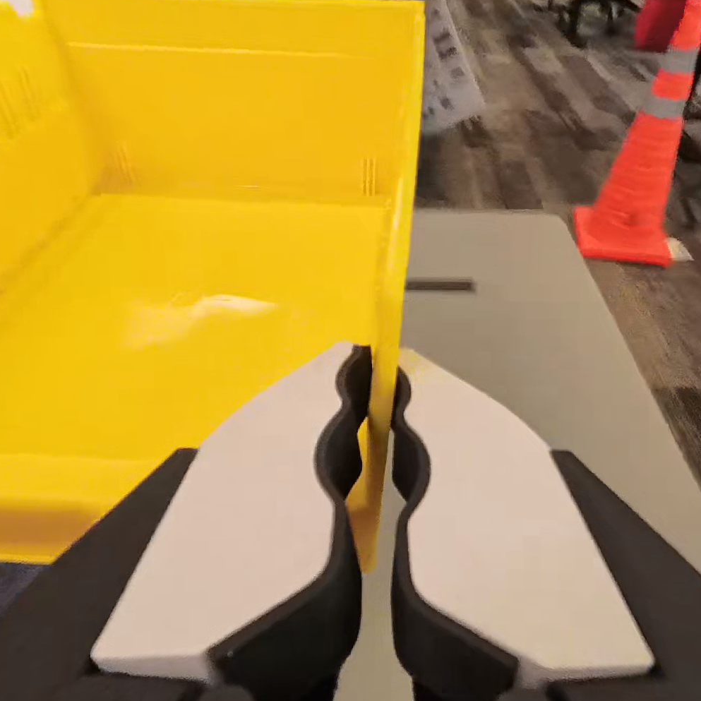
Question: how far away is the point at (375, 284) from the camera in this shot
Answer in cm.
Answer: 28.5 centimetres

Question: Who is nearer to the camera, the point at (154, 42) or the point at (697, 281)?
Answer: The point at (154, 42)

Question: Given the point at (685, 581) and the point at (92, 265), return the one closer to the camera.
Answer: The point at (685, 581)

